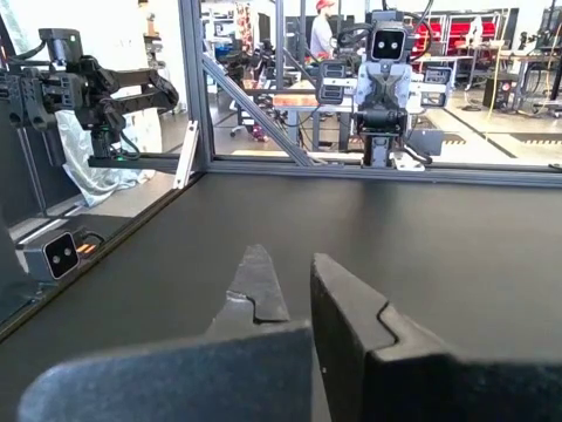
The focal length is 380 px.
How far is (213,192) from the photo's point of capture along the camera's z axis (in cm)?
69.0

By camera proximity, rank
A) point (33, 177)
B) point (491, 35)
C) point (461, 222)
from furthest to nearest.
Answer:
1. point (491, 35)
2. point (33, 177)
3. point (461, 222)

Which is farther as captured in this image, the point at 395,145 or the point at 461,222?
the point at 395,145

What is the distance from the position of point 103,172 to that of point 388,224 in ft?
9.536

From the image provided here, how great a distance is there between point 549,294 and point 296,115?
5.991ft

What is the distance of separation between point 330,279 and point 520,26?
16.443 ft

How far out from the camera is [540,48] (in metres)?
3.922

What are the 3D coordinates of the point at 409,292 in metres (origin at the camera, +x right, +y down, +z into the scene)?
(0.135, 0.086, 0.403)

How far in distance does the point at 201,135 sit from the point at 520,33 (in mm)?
4475

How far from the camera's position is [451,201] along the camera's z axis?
2.080ft

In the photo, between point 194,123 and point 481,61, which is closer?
point 194,123

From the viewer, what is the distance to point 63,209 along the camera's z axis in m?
2.773

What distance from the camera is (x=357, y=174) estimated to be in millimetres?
748

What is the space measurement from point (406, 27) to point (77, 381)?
0.616 m

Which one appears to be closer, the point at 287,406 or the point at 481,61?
the point at 287,406

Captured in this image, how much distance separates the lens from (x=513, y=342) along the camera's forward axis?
13.13 inches

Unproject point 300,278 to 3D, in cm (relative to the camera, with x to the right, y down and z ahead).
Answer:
(2.2, 7.6, 43.1)

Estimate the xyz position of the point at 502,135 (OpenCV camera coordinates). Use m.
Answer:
(2.070, -0.705, 3.585)

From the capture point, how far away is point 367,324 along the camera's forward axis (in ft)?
0.222

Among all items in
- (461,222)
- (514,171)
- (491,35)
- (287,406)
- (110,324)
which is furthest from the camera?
(491,35)

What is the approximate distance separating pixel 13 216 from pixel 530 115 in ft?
16.444

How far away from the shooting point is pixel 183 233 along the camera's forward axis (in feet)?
1.771

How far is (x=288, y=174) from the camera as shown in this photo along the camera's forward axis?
77.5 cm
